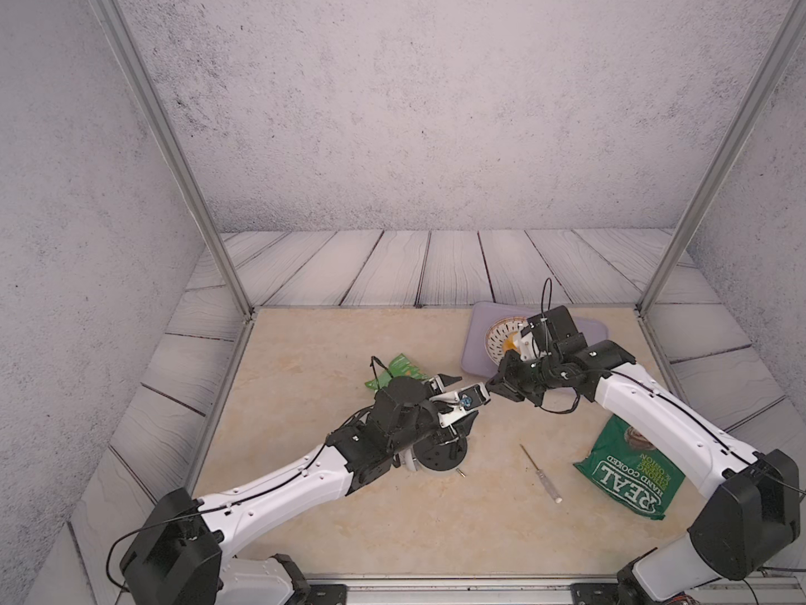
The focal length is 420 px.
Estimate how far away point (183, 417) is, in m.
0.94
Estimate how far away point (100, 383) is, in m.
0.71
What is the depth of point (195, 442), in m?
1.01
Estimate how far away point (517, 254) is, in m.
1.13
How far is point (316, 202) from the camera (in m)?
1.02
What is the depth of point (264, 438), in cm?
97.0
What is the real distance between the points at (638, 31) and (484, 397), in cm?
72.3
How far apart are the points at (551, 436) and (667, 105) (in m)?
0.74
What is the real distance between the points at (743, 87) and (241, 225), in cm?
113.5
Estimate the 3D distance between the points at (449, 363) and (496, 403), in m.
0.32
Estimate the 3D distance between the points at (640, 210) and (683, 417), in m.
0.72
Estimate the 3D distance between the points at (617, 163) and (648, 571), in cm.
81.3
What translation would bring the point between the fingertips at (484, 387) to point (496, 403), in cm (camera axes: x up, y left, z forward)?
-2.6, -1.7, -3.4
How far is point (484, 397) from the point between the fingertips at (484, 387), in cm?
17.0
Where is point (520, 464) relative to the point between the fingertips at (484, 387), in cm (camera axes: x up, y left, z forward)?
-18.0, -9.5, 10.7
